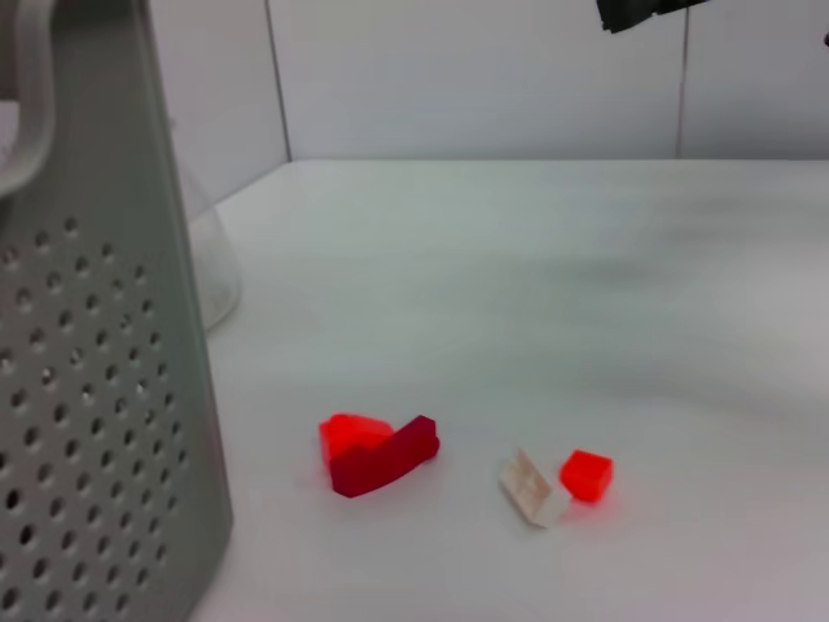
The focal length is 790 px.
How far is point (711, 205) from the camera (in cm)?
60.3
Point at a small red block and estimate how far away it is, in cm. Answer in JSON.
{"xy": [586, 476], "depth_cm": 29.9}
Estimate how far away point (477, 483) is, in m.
0.318
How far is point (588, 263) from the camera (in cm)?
51.7
